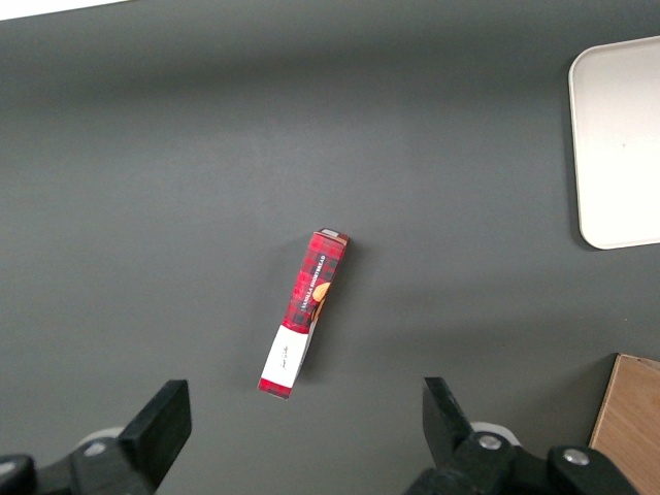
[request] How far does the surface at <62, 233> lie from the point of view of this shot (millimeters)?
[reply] 580 millimeters
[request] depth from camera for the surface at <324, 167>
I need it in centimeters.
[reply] 55.3 centimeters
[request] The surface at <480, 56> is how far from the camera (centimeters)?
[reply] 52.6 centimeters
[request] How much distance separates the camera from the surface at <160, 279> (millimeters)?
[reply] 580 millimeters
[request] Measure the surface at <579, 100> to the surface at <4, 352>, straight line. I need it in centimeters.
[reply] 86.4 centimeters
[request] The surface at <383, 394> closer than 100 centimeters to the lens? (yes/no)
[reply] yes
